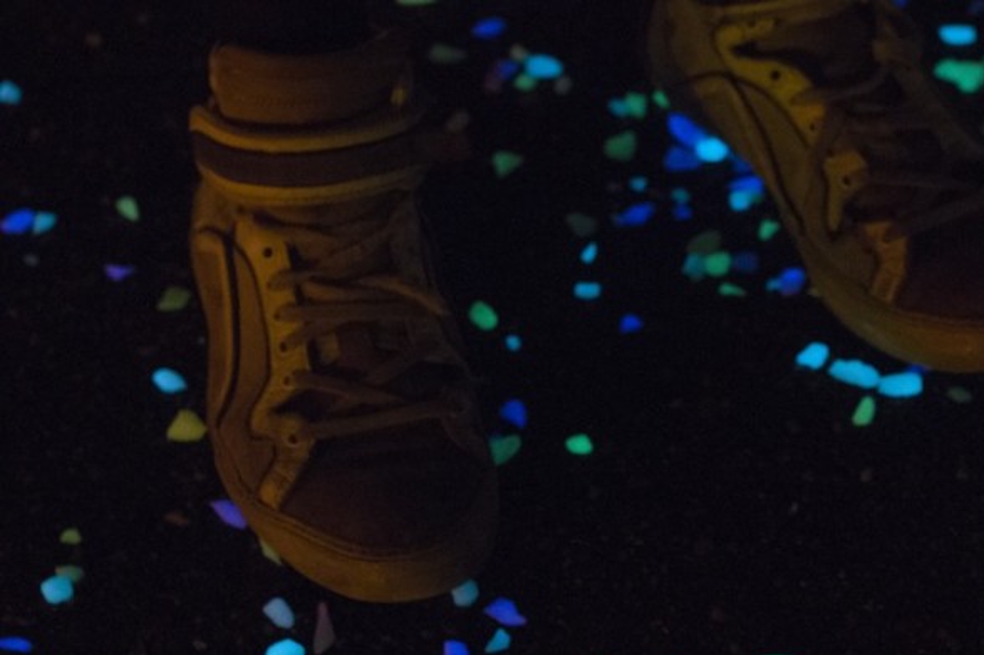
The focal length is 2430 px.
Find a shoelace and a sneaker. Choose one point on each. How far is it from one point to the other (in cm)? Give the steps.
Shoelace: pixel (359, 305), depth ≈ 98.1 cm
Sneaker: pixel (336, 324), depth ≈ 98.3 cm
Offset in the image plane ≈ 1.2 cm
Depth offset = 98.3 - 98.1 = 0.2 cm
Distance = √(offset in the image plane² + depth offset²) = √(1.2² + 0.2²) = 1.2 cm
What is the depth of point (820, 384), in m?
1.08
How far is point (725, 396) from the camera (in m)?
1.08
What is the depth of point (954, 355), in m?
1.04
